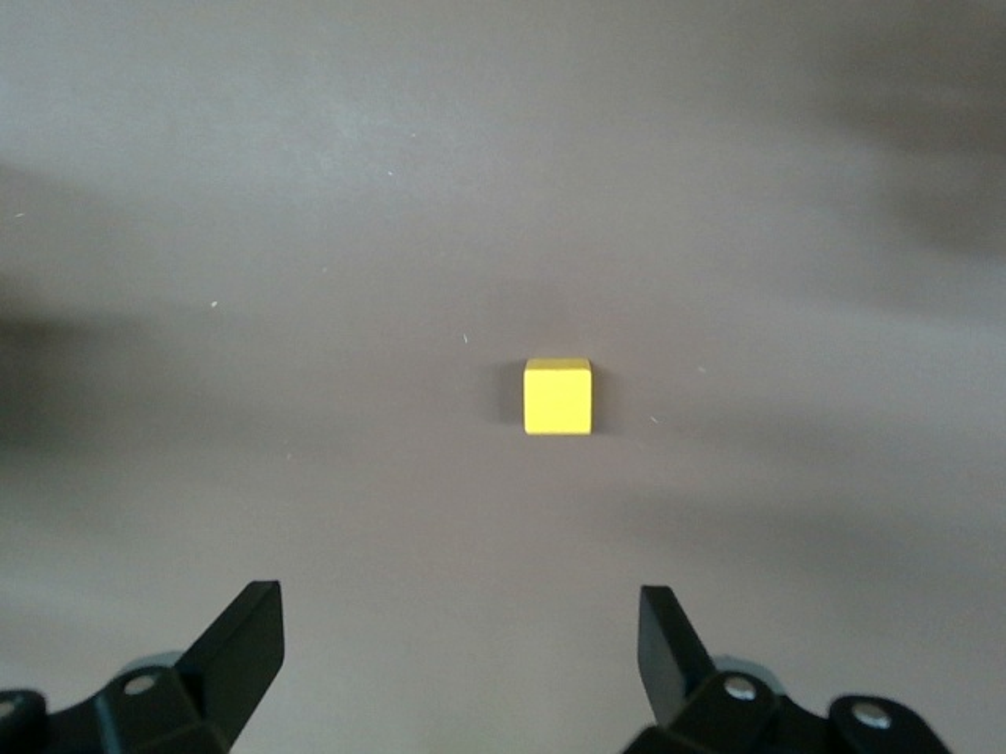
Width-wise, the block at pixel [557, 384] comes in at 2.0in.
